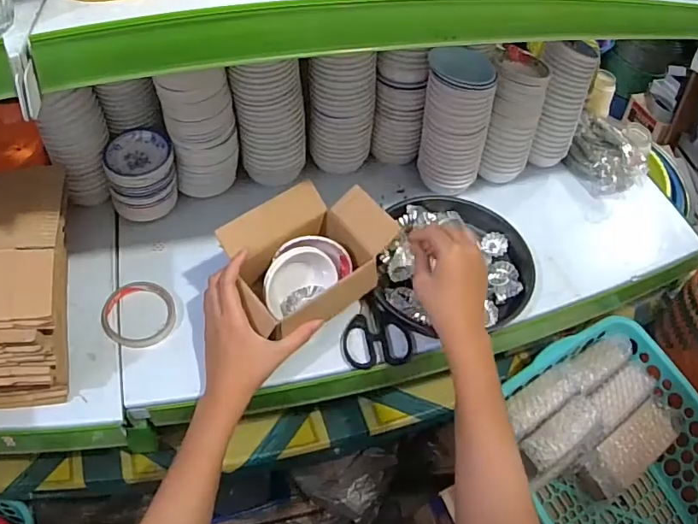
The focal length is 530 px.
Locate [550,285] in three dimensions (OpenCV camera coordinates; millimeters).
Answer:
(264, 39, 654)

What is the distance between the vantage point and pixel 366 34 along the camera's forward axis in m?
0.367

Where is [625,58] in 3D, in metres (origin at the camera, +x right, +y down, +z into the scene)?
(1.710, -1.113, 2.659)

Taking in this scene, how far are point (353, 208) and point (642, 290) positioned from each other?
0.536 meters

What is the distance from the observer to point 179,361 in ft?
1.804

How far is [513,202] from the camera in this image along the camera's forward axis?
29.50 inches

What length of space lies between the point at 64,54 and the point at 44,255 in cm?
22.7

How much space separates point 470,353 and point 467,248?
0.329ft

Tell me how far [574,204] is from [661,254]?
168mm

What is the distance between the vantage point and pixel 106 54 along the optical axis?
310 millimetres

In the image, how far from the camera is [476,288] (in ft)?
1.641

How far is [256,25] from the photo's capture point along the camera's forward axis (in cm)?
33.3

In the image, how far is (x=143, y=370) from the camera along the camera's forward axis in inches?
21.12

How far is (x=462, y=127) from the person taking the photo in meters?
0.670

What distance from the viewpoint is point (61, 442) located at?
470 millimetres

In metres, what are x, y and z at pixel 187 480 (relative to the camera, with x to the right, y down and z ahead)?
(-0.139, 0.206, 0.436)
